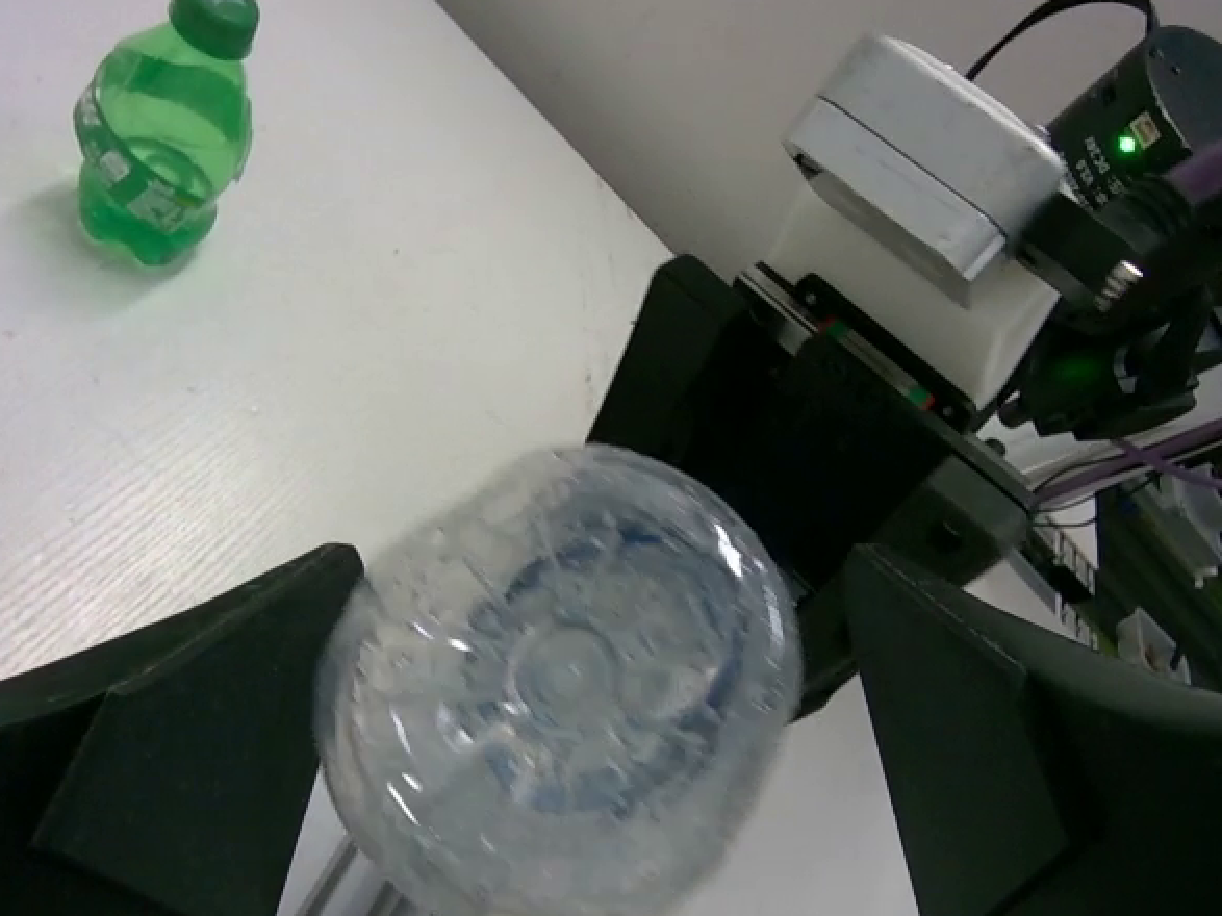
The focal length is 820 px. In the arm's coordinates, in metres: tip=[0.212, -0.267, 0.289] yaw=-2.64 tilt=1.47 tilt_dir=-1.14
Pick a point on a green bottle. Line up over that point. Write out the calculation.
Green bottle: at (161, 117)
Going straight down, the gripper lands at: (203, 797)
Error right in the image ≈ -0.110 m
Error up in the image ≈ 0.254 m
Image right, in the arm's axes = (cos(yaw), sin(yaw)) = (cos(-2.64), sin(-2.64)) = (-0.877, -0.481)
Image up, in the arm's axes = (-sin(yaw), cos(yaw)) = (0.481, -0.877)
Move = error right * image right + error up * image up = -0.110 * (-0.877, -0.481) + 0.254 * (0.481, -0.877) = (0.219, -0.170) m
Target = tip + move = (0.212, -0.267) + (0.219, -0.170) = (0.431, -0.437) m
Length of the move = sqrt(0.219^2 + (-0.170)^2) = 0.277 m
Lined up before moving (within 0.02 m)? 0.277 >= 0.02, so no
